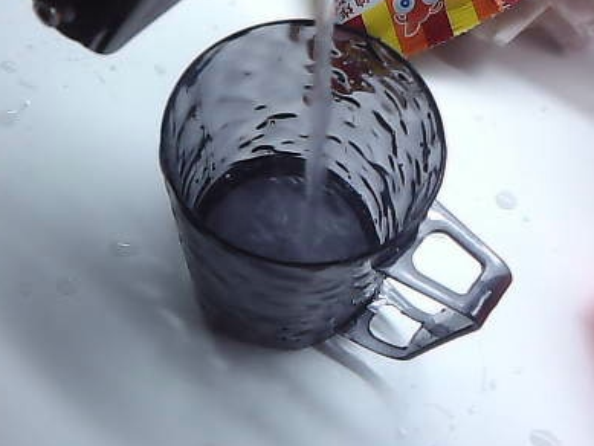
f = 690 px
Question: how far away is the surface at [92, 141] from the camera in this shot
Tell me briefly.
Answer: The surface at [92, 141] sits 289 mm from the camera.

Question: How far is the surface at [493, 274] from the surface at [332, 180]? Tell me briefly.
Answer: As the crow flies, the surface at [493, 274] to the surface at [332, 180] is 88 mm.

Question: depth from camera for the surface at [493, 274]
Tell me briefly.
Answer: Along the camera's viewing axis, the surface at [493, 274] is 195 mm out.

